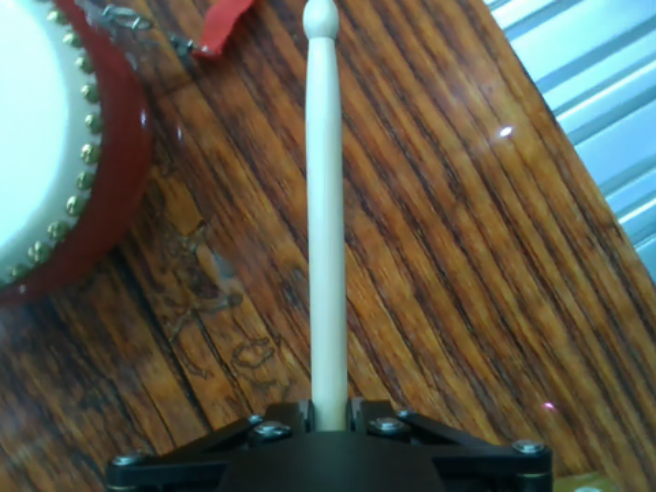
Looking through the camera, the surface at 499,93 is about 39.7 cm away.
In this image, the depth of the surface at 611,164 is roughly 40.7 cm.
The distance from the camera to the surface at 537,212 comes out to 40.4 cm.
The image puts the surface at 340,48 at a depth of 39.0 cm.
